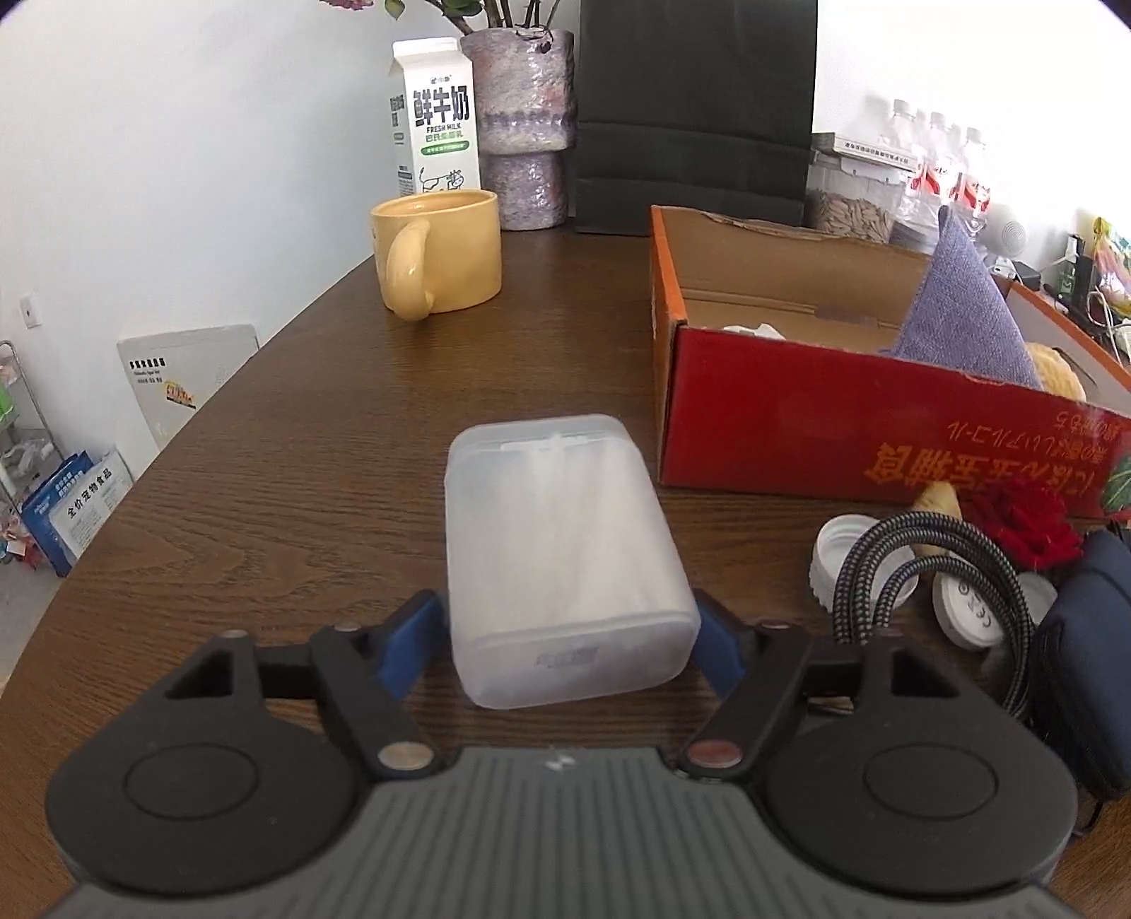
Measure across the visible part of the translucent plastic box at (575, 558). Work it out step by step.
Real size ≈ 5.8 cm
Edge pixels: (447, 571), (676, 549)
Apparent size = √((676 - 447)² + (571 - 549)²) = 230 px
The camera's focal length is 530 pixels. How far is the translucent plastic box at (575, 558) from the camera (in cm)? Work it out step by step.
Depth = focal length × real size / apparent size = 530 × 5.8 / 230 = 13.4 cm
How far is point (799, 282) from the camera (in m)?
0.353
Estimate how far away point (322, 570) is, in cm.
18.0
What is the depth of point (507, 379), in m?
0.284
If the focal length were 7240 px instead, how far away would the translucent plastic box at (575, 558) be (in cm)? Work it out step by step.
Depth = focal length × real size / apparent size = 7240 × 5.8 / 230 = 182.6 cm
